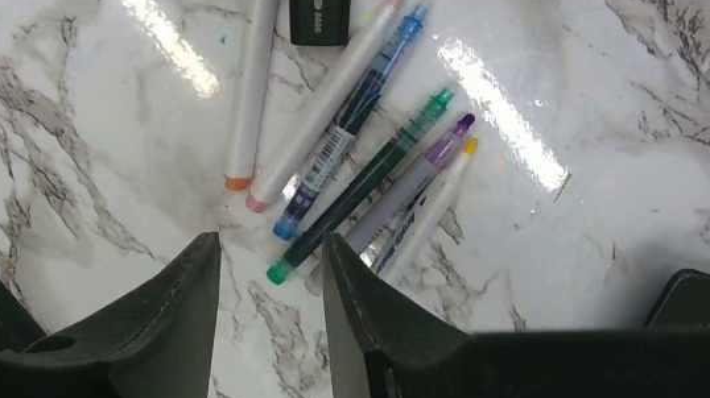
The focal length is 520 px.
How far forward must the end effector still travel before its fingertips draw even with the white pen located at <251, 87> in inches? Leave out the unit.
3.6
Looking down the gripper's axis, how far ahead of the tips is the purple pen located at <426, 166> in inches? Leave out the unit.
2.5
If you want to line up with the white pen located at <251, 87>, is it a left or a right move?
left
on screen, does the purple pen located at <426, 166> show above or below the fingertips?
above
